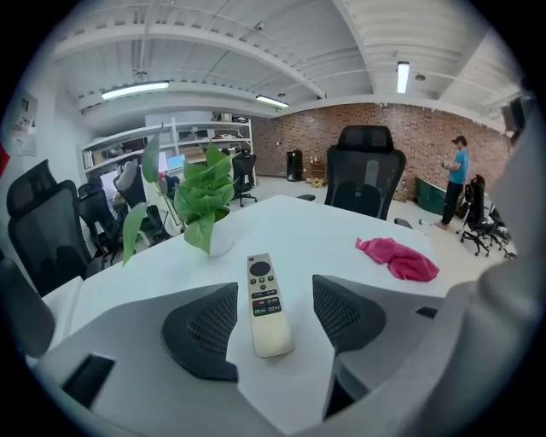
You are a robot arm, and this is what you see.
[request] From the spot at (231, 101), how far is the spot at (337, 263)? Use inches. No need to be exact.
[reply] 174 inches
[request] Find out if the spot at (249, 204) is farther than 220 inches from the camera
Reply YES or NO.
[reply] NO
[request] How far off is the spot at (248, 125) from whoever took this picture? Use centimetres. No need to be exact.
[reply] 292 centimetres
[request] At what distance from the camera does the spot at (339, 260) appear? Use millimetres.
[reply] 226 millimetres
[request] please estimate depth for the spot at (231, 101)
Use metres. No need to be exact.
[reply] 2.80 metres
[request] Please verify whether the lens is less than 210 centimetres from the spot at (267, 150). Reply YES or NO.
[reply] NO
